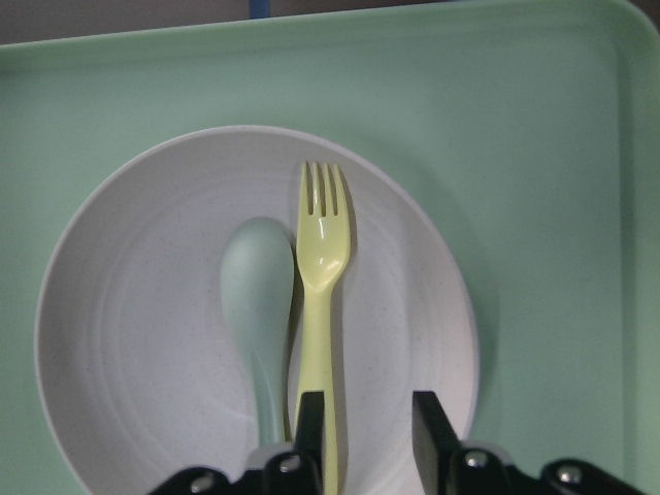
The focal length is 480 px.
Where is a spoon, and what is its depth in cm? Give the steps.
Position in the image: (258, 258)
Opposite edges: (257, 218), (257, 414)
Size in the image = 414 - 218 = 196 px
True size ~ 9.5 cm
Distance = focal length * true size / size in the image = 480 * 9.5 / 196 = 23.3 cm
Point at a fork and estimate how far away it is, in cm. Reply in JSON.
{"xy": [324, 231], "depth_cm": 21.5}
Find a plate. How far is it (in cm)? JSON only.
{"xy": [145, 391], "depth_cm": 23.9}
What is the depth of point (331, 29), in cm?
22.2
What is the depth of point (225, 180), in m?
0.220
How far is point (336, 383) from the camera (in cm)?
22.3
